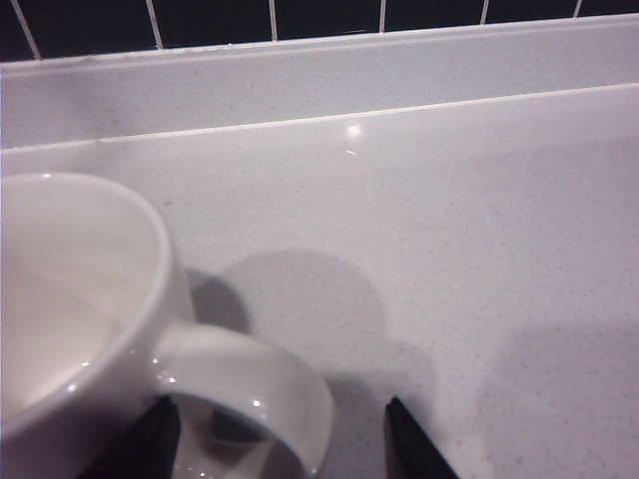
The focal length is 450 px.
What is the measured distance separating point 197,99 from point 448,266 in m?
0.212

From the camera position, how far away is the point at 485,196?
0.275m

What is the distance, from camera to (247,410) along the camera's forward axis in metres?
0.097

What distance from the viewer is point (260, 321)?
0.673 feet

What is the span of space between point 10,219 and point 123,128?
0.706 feet

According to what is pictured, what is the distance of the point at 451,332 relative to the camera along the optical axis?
0.199 m

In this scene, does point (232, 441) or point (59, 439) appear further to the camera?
point (232, 441)

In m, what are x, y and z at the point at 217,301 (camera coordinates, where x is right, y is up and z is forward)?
(-0.051, -0.030, 0.214)

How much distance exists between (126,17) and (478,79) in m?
0.256

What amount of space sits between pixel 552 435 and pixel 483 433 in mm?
25

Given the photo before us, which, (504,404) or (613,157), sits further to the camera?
(613,157)

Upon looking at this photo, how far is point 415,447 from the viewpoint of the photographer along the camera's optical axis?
0.267 feet

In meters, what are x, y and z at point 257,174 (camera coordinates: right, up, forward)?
(-0.044, 0.042, 0.296)

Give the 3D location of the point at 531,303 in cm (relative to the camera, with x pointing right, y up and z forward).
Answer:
(9.6, -3.0, 21.1)

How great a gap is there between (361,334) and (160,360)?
113mm

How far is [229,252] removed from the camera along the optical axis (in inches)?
9.45

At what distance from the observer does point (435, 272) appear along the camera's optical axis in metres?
0.227

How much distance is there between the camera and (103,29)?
296 mm

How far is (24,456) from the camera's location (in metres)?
0.081

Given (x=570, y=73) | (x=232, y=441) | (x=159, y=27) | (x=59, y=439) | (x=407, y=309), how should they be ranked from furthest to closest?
(x=570, y=73) → (x=159, y=27) → (x=407, y=309) → (x=232, y=441) → (x=59, y=439)

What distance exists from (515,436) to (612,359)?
0.059 meters

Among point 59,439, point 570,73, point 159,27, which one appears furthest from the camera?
point 570,73
